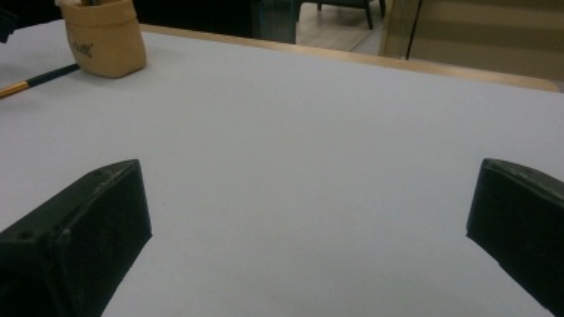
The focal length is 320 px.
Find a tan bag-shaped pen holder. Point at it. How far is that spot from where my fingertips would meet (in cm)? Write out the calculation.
Where the fingertips would meet: at (310, 197), depth ≈ 11.2 cm
Tan bag-shaped pen holder: at (103, 26), depth ≈ 34.3 cm
Ahead = object depth - fingertip depth = 34.3 - 11.2 = 23.1 cm
Right of the fingertips ≈ -20.3 cm
Down from the fingertips ≈ -16.9 cm
Total distance = sqrt(ahead^2 + right^2 + down^2) = sqrt(23.1^2 + (-20.3)^2 + (-16.9)^2) = 35.1 cm
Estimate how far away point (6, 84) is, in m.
0.367
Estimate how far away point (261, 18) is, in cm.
161.5
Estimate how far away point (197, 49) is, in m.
0.457
